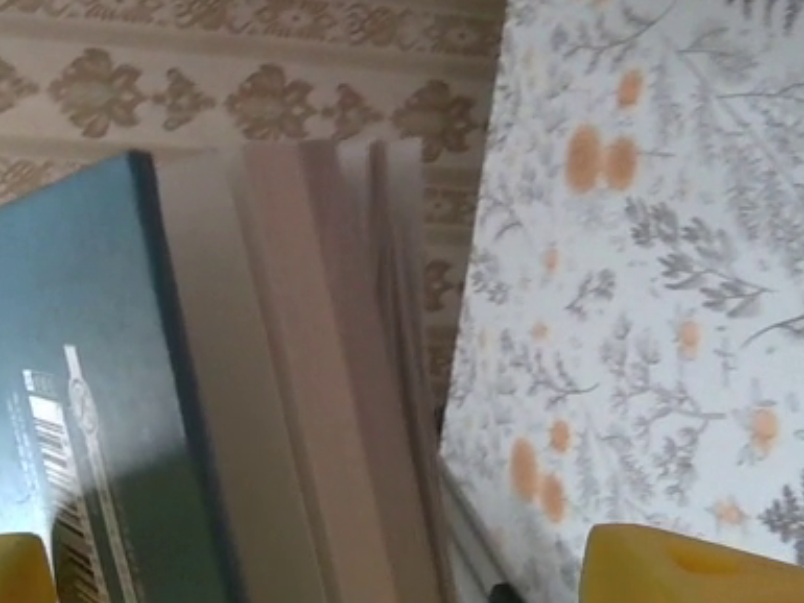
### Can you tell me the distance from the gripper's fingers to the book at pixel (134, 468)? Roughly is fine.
It measures 0.03 m.

